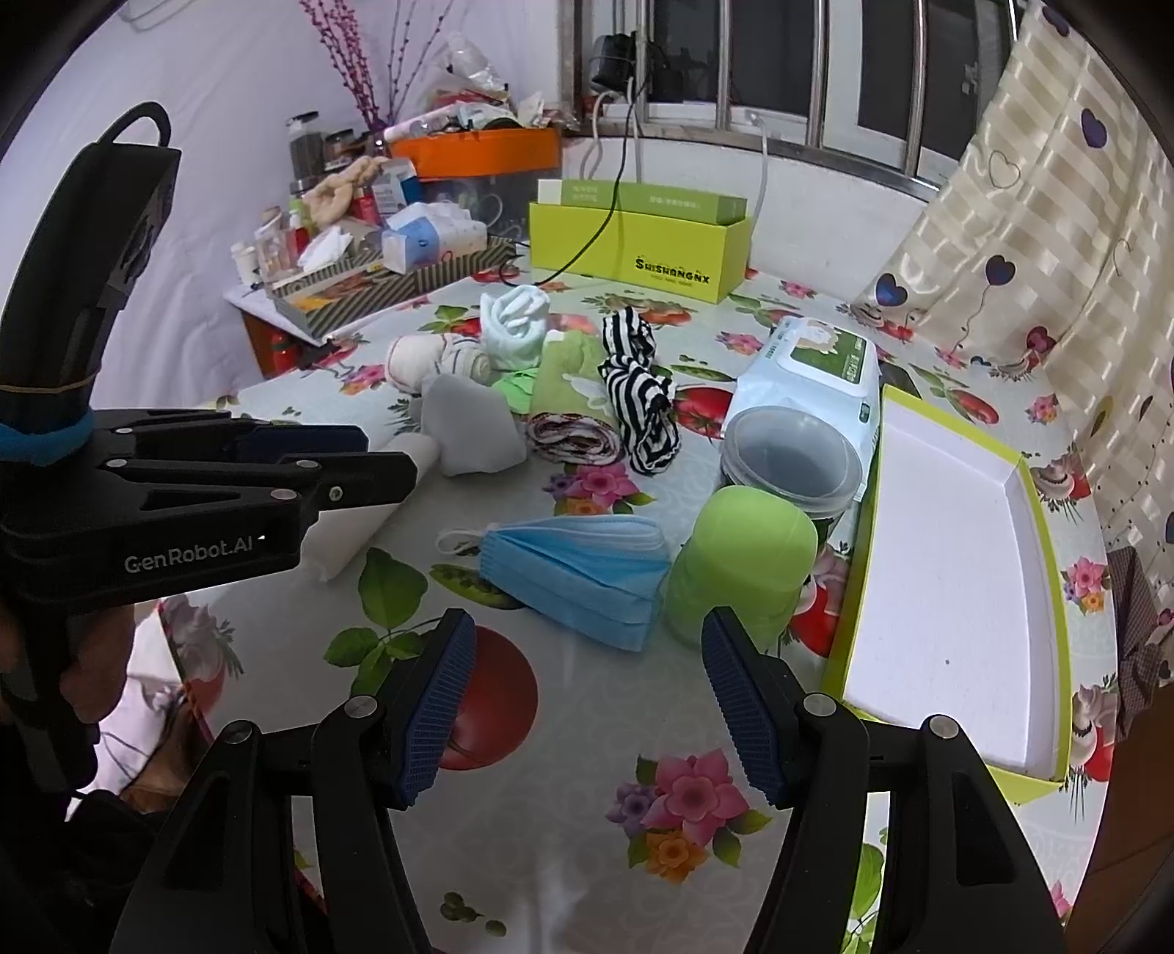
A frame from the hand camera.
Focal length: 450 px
Edge to edge, the mask near x=580, y=573 spans 5 cm.
Checking the green bottle near x=742, y=566 against the mask near x=580, y=573, the one with less depth is the green bottle.
The distance from the camera to the open white-lined box near x=954, y=573 comes out to 21 cm.
